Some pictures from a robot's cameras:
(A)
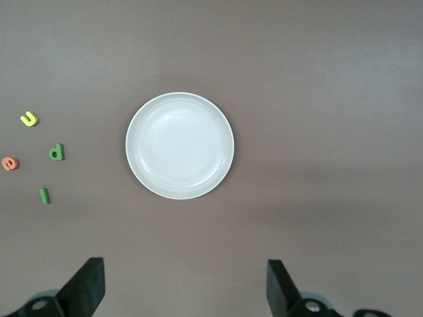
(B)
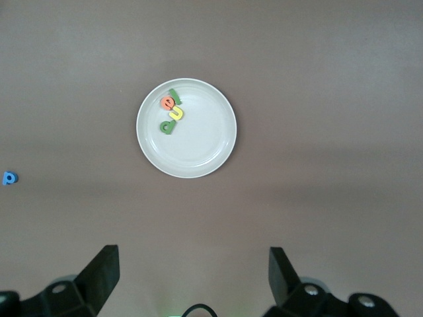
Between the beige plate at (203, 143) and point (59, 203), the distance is 36 centimetres.
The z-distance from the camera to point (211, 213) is 58 centimetres.
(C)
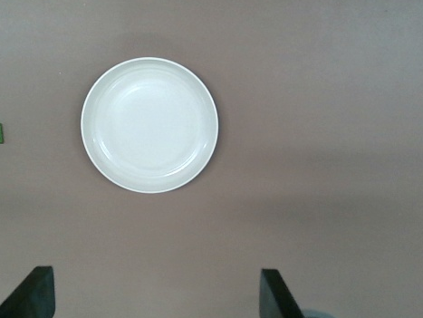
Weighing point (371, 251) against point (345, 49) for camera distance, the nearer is point (345, 49).
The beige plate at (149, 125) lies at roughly 52 centimetres from the camera.
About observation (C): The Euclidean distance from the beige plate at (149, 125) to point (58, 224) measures 22 centimetres.
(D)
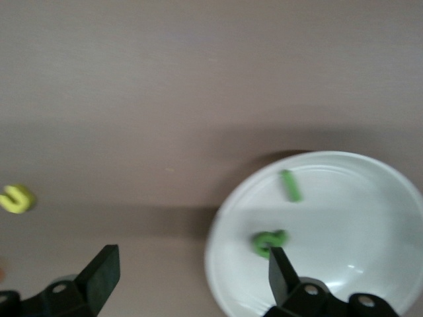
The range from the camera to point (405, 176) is 23 centimetres.
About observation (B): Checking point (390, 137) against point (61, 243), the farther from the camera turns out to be point (61, 243).
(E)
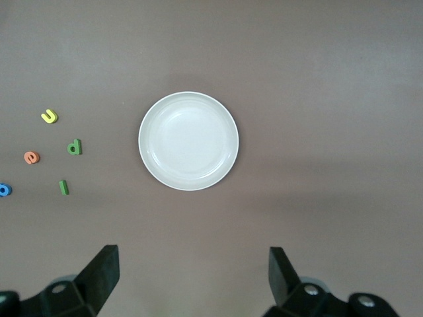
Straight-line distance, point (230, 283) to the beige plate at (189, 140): 35 centimetres.
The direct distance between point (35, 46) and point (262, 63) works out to 44 centimetres.
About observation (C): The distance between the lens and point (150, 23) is 49 centimetres.
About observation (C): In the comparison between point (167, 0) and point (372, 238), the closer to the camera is point (167, 0).
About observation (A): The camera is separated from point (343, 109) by 53 centimetres.
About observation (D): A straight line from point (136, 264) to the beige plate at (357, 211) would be 22 centimetres long.
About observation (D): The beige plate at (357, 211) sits 24 centimetres from the camera.
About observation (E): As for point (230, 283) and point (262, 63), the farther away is point (230, 283).
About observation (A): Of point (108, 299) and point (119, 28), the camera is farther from point (108, 299).
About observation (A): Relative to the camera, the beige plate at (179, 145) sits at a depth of 53 centimetres.
